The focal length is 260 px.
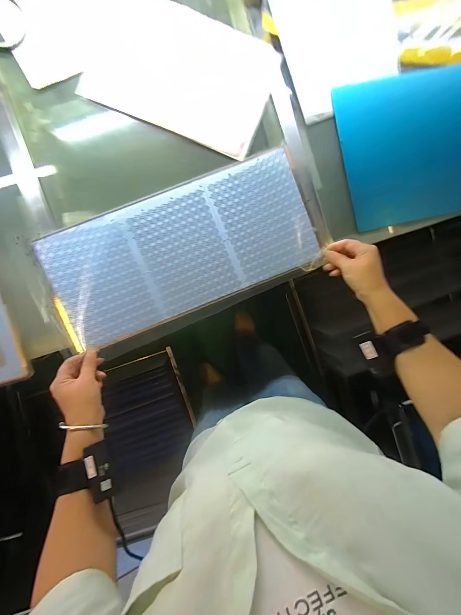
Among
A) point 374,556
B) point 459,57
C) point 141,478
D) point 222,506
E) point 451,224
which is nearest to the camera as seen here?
point 374,556

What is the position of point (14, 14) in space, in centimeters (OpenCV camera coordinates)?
(-38.0, -51.4, 46.1)

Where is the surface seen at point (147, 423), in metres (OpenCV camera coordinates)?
(-0.292, 0.410, 0.928)

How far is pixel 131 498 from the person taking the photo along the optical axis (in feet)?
2.781

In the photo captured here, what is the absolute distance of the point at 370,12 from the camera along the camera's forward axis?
0.513 m

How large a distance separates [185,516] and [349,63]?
2.721 feet

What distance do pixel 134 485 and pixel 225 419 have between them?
646mm

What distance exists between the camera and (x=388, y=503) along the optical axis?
195 millimetres

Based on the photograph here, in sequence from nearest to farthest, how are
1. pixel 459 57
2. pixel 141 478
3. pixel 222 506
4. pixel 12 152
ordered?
1. pixel 222 506
2. pixel 12 152
3. pixel 459 57
4. pixel 141 478

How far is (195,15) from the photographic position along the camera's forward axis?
0.482m

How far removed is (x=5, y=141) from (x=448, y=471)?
0.824m

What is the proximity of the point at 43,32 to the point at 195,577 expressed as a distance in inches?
31.51

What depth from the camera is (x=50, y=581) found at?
296 mm

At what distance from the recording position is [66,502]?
338mm

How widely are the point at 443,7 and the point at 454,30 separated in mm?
46

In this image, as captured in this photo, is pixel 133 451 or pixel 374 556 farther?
pixel 133 451

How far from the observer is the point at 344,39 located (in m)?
0.545

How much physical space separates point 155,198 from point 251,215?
0.186 meters

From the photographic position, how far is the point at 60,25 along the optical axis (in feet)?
1.538

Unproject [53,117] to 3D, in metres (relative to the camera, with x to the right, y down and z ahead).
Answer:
(-0.326, -0.350, 0.483)

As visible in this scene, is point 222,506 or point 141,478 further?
point 141,478

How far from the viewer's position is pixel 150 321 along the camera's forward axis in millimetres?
500

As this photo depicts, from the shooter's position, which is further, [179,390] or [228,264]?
[179,390]
